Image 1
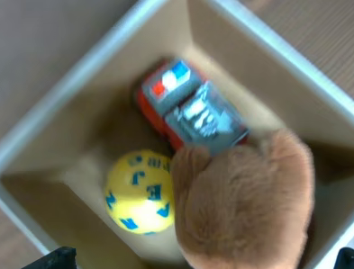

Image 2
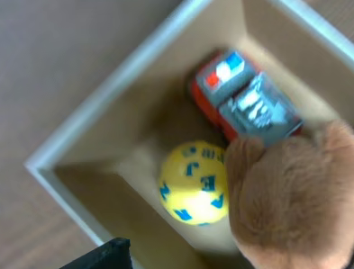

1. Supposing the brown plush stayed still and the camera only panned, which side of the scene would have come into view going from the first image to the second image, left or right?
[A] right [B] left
[B]
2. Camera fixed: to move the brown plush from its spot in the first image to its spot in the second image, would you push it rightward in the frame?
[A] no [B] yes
[B]
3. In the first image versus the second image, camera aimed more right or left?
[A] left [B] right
[B]
